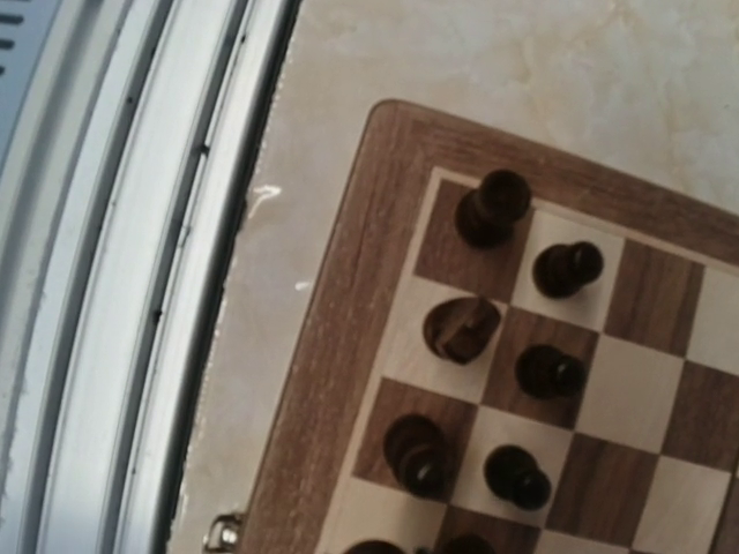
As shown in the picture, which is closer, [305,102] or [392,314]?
[392,314]

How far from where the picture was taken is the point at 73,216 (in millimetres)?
195

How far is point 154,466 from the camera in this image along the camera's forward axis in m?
0.189

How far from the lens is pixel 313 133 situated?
20.1 centimetres

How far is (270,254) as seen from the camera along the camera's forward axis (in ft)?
0.644

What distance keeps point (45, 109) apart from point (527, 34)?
0.597 feet

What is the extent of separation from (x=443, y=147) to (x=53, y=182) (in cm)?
13.7

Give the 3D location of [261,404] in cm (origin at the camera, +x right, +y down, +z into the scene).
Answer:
(-3.4, 4.2, 19.0)

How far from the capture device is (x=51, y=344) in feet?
0.624

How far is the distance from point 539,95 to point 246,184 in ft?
0.362

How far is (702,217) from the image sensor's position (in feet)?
0.571

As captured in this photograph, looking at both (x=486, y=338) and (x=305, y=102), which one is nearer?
(x=486, y=338)

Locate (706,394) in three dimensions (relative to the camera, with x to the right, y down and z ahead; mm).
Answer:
(108, 37, 168)

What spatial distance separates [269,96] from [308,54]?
2.1cm

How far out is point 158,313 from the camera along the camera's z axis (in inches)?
7.64

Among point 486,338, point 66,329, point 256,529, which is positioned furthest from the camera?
point 66,329

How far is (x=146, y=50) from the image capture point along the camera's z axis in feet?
0.665

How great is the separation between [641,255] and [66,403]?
0.645 feet

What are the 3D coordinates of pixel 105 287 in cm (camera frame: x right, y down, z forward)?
(-8.9, 0.4, 19.4)

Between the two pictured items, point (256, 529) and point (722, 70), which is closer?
point (256, 529)

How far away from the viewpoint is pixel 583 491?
16.5cm

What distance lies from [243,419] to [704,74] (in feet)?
0.714

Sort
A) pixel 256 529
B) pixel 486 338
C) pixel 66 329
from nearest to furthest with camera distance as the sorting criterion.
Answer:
pixel 486 338 → pixel 256 529 → pixel 66 329
